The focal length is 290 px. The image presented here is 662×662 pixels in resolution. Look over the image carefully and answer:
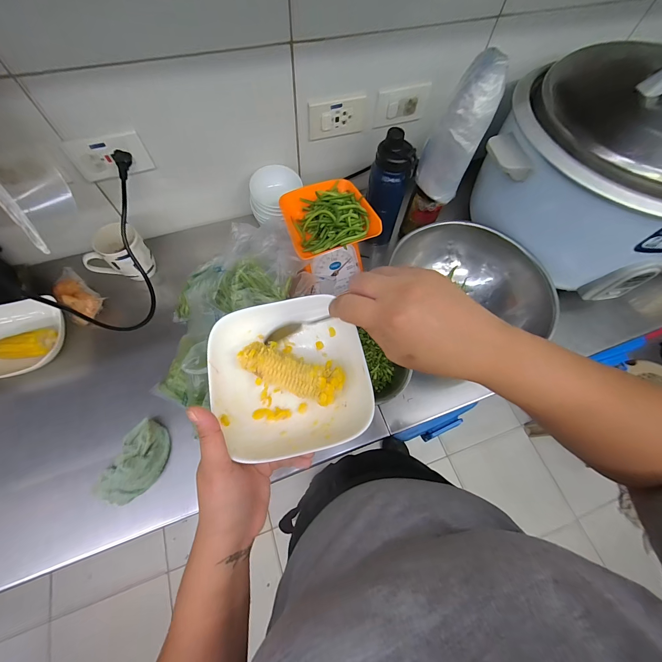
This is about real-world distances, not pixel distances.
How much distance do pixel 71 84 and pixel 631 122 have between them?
96.1 centimetres

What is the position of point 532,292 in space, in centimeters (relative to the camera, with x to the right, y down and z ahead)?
(39.5, -7.6, 57.7)

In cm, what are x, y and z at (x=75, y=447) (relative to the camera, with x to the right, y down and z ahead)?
(-45.0, 20.6, 52.0)

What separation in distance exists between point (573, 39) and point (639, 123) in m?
0.479

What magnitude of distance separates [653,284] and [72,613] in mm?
2152

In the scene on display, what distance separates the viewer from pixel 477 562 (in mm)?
194

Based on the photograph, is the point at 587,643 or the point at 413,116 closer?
the point at 587,643

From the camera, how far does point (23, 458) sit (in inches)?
19.85

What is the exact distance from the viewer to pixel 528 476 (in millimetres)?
1399

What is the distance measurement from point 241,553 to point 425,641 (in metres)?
0.156

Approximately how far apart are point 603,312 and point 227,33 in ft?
3.631

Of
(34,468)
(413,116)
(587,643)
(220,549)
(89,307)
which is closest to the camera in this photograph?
(587,643)

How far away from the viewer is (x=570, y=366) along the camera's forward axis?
0.724ft

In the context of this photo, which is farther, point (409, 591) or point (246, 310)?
point (246, 310)

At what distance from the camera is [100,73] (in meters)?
0.557

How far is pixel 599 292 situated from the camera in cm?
60.6

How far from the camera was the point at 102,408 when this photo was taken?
55.1cm

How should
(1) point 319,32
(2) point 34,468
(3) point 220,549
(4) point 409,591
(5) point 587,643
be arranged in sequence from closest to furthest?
(5) point 587,643
(4) point 409,591
(3) point 220,549
(2) point 34,468
(1) point 319,32

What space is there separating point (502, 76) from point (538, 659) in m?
0.608

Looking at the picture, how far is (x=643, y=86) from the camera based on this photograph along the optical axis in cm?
46.2

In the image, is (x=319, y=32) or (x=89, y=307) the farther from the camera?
(x=319, y=32)

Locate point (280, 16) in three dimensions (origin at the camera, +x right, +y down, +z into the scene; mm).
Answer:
(-120, -745, 697)

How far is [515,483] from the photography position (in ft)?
4.741
